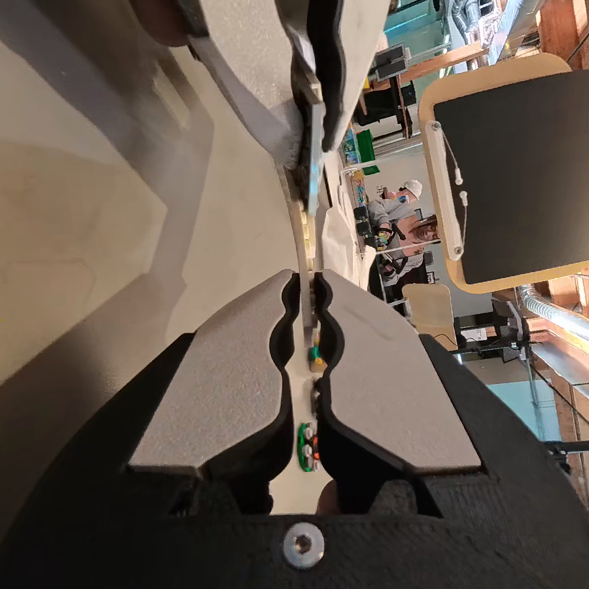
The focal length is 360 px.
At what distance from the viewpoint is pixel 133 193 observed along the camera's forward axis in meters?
0.142

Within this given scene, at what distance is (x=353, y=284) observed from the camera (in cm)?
11.7

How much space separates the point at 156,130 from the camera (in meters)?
0.163

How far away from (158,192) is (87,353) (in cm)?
7.6

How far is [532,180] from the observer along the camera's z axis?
0.538 meters

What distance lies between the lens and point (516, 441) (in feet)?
0.216

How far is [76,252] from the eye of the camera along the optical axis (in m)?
0.114

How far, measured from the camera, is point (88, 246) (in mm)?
118

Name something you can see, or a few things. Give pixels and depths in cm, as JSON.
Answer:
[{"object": "thin plate", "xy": [302, 254], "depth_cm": 13.4}]

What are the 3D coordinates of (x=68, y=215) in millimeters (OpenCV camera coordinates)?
(-69, -24, 114)

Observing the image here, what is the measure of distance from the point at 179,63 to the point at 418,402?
204 mm

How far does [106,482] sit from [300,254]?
0.302 ft

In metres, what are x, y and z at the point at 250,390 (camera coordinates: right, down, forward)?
(-0.009, 0.021, 0.079)

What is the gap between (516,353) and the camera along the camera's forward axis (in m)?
1.559

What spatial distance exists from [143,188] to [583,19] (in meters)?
5.992
